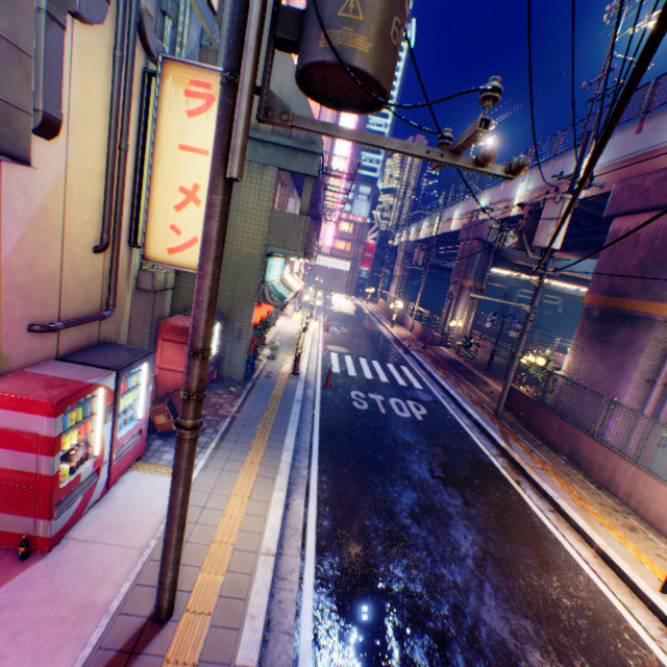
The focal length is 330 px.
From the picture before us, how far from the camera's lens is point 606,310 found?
38.3ft

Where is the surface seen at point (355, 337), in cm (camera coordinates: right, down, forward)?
(153, 25, 2283)

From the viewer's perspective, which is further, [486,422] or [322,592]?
[486,422]

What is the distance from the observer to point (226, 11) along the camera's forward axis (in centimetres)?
845

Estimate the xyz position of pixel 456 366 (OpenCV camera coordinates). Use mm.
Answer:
(7024, 1867, 18969)

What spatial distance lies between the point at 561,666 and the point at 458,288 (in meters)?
21.9

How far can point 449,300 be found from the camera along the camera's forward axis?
25.6 m

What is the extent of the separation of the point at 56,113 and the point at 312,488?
697cm

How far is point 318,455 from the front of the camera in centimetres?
791

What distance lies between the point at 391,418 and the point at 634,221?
1050 centimetres

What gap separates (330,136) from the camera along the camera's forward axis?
2.81 metres

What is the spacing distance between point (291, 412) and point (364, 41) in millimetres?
8326

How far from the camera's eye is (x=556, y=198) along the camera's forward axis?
10.3 meters

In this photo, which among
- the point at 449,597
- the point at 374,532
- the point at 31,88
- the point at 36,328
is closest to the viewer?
the point at 31,88

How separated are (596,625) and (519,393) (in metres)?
8.67

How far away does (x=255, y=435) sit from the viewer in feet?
25.7

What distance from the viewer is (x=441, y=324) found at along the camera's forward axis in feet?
84.2

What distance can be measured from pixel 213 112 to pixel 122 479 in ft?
21.0

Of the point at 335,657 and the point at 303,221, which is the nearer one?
the point at 335,657

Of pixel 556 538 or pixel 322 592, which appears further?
pixel 556 538

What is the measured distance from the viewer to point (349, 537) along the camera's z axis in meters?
5.71

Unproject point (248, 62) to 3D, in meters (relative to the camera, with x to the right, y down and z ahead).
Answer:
(-0.64, -2.06, 2.53)

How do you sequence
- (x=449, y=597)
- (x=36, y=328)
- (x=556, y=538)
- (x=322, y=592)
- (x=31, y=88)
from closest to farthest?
(x=31, y=88)
(x=36, y=328)
(x=322, y=592)
(x=449, y=597)
(x=556, y=538)
